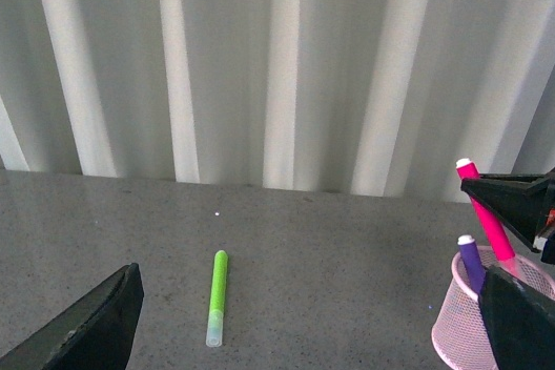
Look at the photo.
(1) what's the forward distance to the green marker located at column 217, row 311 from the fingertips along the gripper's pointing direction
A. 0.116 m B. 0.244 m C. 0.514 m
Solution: B.
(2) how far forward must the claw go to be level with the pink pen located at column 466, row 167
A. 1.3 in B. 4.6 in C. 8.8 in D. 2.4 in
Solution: C.
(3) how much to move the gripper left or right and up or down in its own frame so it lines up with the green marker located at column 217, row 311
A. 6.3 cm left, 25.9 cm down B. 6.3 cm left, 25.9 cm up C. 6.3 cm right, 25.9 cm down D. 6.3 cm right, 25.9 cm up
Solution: A.
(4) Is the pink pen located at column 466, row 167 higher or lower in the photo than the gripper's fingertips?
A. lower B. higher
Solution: B.
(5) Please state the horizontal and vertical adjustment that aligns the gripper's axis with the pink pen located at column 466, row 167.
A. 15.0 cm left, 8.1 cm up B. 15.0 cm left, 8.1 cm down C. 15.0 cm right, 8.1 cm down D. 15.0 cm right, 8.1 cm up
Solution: C.
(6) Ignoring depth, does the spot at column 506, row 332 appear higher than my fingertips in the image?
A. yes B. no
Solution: B.
